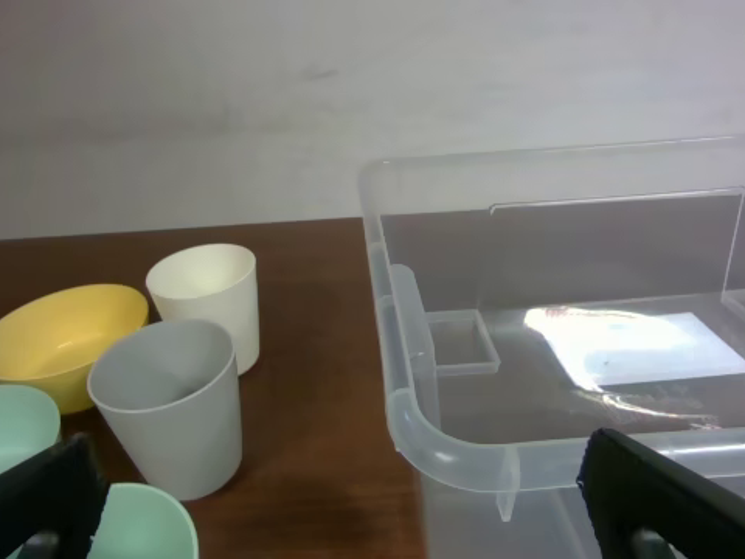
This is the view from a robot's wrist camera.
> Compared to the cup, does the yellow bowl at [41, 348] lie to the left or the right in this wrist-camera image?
Left
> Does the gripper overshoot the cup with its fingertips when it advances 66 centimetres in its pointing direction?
Yep
